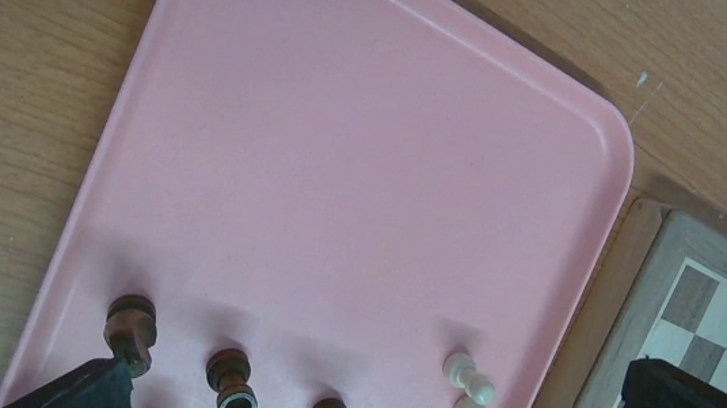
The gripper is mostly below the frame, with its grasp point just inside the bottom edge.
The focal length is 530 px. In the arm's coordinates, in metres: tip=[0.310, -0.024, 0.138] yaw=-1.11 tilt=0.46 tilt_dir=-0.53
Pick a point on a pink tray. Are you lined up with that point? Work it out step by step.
Pink tray: at (346, 185)
Where the gripper would land: (258, 234)
Gap right in the picture ≈ 0.036 m
Gap up in the picture ≈ 0.017 m
Picture right, in the arm's axes = (cos(yaw), sin(yaw)) = (cos(-1.11), sin(-1.11)) = (0.445, -0.896)
Picture up, in the arm's axes = (-sin(yaw), cos(yaw)) = (0.896, 0.445)
Move = gap right × picture right + gap up × picture up = 0.036 × (0.445, -0.896) + 0.017 × (0.896, 0.445) = (0.031, -0.025) m
New position = tip + move = (0.310, -0.024) + (0.031, -0.025) = (0.341, -0.049) m
Distance to move = √(0.031² + (-0.025)²) = 0.040 m
Lined up (within 0.02 m)? 0.040 ≥ 0.02, so no
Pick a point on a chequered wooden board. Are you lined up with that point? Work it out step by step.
Chequered wooden board: at (720, 332)
Where the gripper would land: (258, 234)
Gap right in the picture ≈ 0.244 m
Gap up in the picture ≈ -0.075 m
Picture right, in the arm's axes = (cos(yaw), sin(yaw)) = (cos(-1.11), sin(-1.11)) = (0.445, -0.896)
Picture up, in the arm's axes = (-sin(yaw), cos(yaw)) = (0.896, 0.445)
Move = gap right × picture right + gap up × picture up = 0.244 × (0.445, -0.896) + (-0.075) × (0.896, 0.445) = (0.041, -0.252) m
New position = tip + move = (0.310, -0.024) + (0.041, -0.252) = (0.351, -0.276) m
Distance to move = √(0.041² + (-0.252)²) = 0.255 m
Lined up (within 0.02 m)? 0.255 ≥ 0.02, so no
